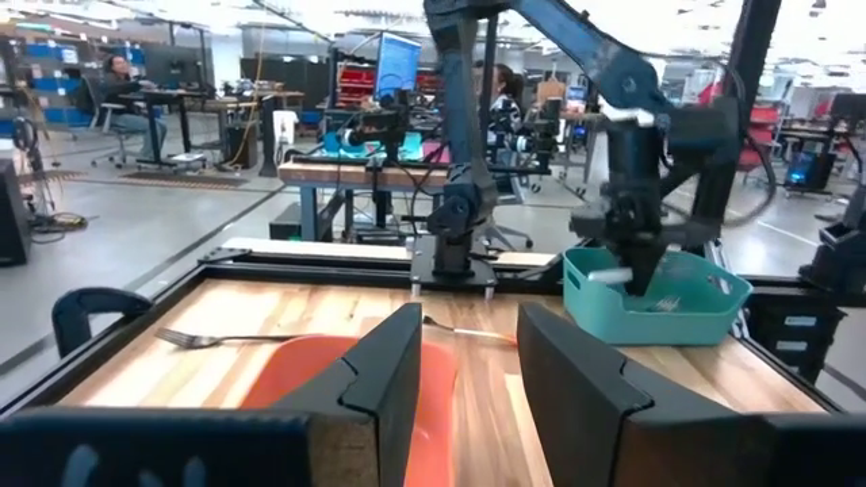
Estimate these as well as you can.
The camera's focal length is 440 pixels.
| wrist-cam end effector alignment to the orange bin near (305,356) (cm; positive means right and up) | (-11.7, -15.0) |
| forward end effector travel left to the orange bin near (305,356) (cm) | 20.8 |
